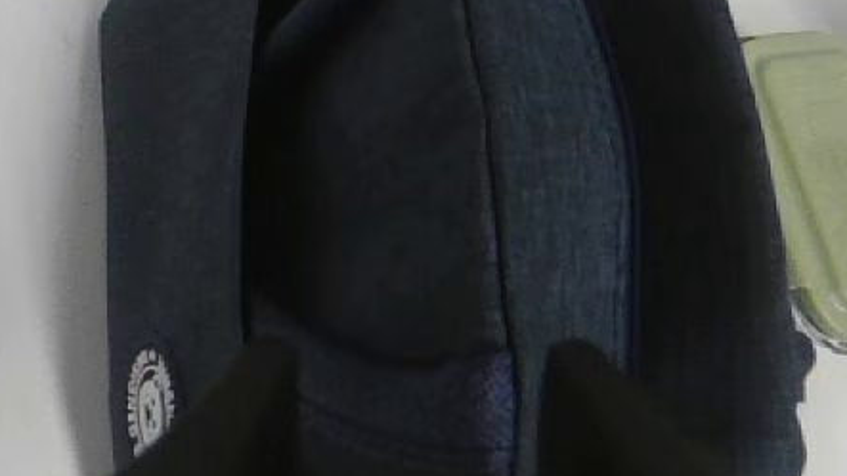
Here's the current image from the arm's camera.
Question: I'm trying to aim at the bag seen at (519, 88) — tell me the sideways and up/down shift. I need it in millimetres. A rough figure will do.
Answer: 18 right; 21 up

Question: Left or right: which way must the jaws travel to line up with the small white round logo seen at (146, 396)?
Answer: left

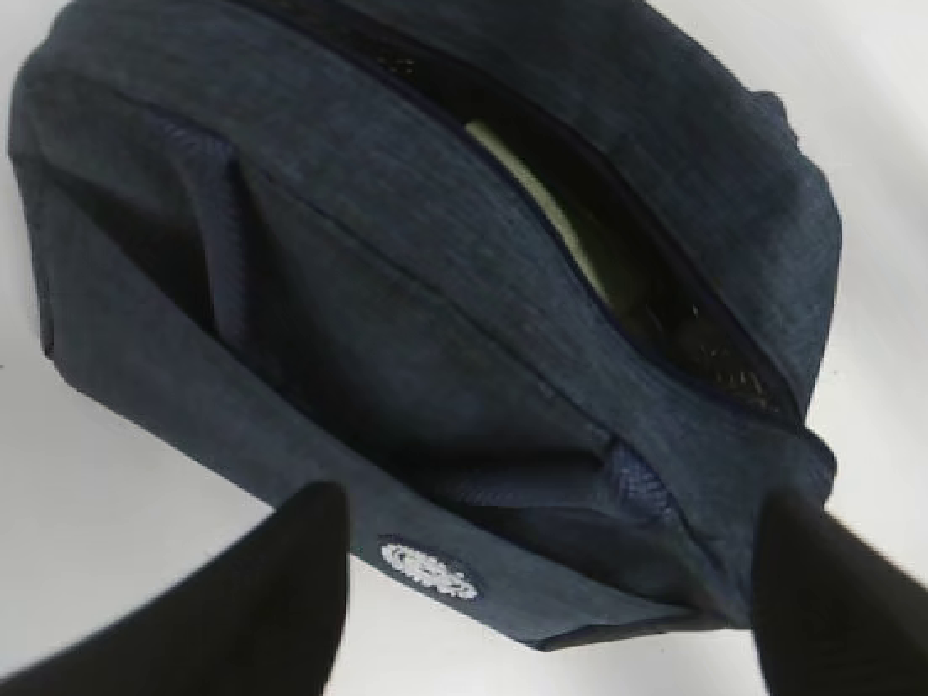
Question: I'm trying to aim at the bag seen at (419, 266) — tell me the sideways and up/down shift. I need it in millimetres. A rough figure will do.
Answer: 28 left; 22 up

